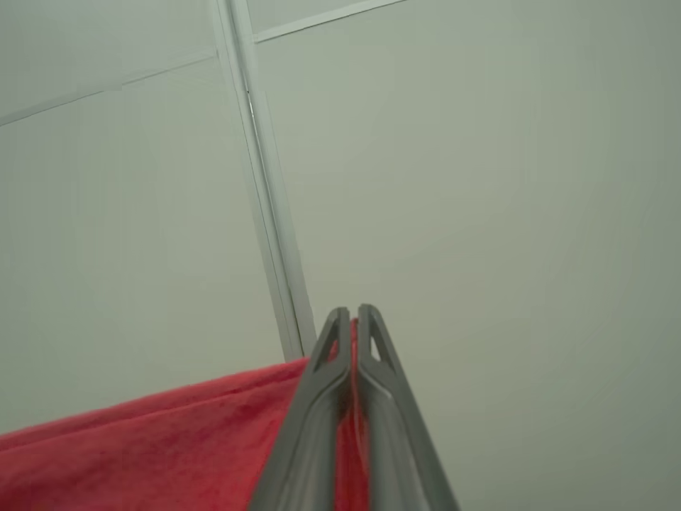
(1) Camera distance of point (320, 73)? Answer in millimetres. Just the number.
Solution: 658
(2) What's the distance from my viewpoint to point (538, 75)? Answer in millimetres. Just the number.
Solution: 601
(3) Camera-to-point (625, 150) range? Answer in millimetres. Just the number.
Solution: 574
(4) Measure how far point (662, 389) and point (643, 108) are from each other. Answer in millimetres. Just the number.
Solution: 471
